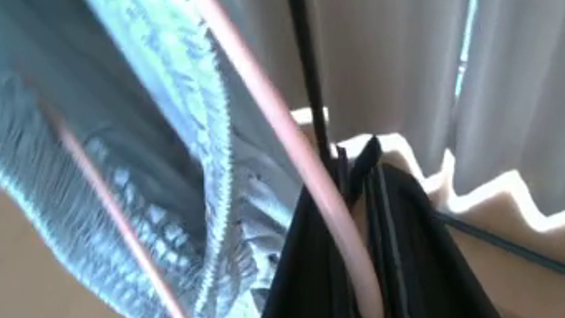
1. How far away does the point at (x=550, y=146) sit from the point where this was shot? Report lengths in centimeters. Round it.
Somewhere near 92 cm.
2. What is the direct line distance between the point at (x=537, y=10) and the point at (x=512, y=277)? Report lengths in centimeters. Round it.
Just about 57 cm.
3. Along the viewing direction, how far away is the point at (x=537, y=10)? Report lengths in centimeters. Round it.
Somewhere near 70 cm.
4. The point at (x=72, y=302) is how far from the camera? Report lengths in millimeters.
I'd estimate 1172 mm.
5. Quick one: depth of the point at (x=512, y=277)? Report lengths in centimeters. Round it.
105 cm, roughly.
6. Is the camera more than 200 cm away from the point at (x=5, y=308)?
No
